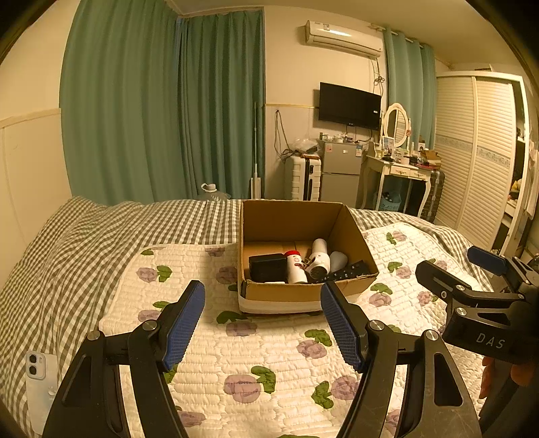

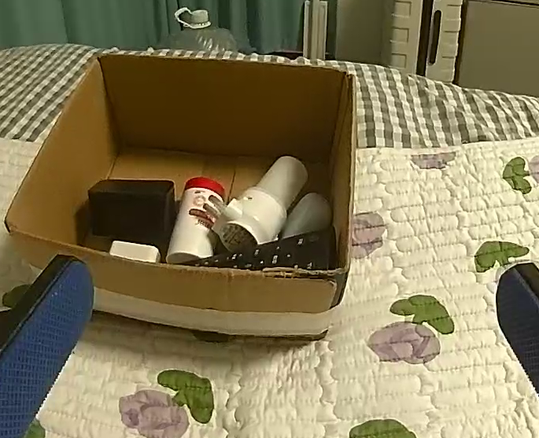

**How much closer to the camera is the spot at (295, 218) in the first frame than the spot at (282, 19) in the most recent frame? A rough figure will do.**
1766 millimeters

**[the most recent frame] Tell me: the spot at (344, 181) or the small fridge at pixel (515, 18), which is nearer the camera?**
The spot at (344, 181)

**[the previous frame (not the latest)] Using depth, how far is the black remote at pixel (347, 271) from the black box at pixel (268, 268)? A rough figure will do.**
137 millimeters

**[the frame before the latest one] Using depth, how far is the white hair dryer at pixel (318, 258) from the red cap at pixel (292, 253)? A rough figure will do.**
53 millimeters

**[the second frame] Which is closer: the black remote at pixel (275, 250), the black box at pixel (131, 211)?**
The black remote

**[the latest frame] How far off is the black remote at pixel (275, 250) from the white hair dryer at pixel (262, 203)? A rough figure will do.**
58 millimeters

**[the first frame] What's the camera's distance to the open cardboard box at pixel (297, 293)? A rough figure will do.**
272 millimeters

